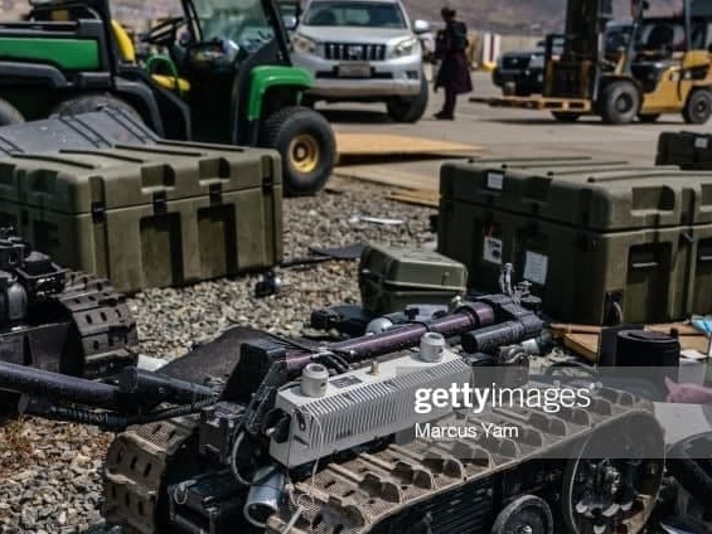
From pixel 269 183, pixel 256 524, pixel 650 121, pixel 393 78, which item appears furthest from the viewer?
pixel 650 121

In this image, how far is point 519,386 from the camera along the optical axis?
3693 millimetres

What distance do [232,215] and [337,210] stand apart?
2648 mm

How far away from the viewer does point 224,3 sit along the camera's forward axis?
10018mm

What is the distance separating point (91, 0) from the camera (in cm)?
911

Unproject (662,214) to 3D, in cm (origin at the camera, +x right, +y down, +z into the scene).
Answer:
(171, -29, 597)

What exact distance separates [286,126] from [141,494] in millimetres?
6784

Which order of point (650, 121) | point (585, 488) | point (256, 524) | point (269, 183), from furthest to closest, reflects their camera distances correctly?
point (650, 121)
point (269, 183)
point (585, 488)
point (256, 524)

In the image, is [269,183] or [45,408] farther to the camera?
[269,183]

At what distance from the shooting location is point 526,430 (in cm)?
340

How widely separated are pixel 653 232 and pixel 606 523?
102 inches

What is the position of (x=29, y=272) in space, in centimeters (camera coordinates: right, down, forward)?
(-152, 3, 469)

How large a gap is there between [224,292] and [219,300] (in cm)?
18

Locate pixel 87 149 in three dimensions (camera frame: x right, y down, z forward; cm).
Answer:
(-197, -87, 743)

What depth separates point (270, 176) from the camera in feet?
23.5

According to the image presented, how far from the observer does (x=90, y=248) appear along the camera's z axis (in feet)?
20.3

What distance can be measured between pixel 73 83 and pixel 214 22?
1.84 metres

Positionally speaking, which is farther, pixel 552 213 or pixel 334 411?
pixel 552 213

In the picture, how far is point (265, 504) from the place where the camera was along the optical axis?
9.49ft

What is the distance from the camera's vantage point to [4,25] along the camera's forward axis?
869 centimetres

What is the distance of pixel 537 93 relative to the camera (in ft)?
74.6

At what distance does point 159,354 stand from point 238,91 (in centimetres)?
450
